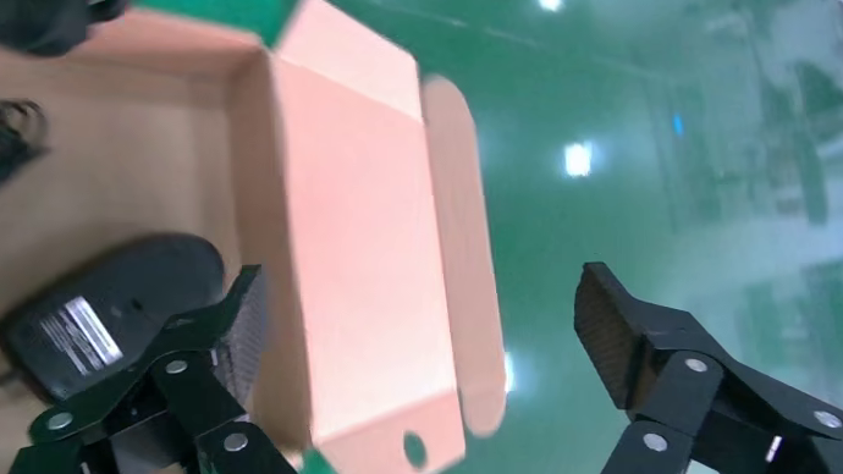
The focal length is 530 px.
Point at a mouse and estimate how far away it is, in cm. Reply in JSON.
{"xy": [108, 315], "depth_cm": 23.9}
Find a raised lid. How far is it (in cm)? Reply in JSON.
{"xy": [359, 231], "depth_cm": 35.3}
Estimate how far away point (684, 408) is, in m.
0.092
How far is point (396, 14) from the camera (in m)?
0.448
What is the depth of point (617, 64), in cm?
68.5
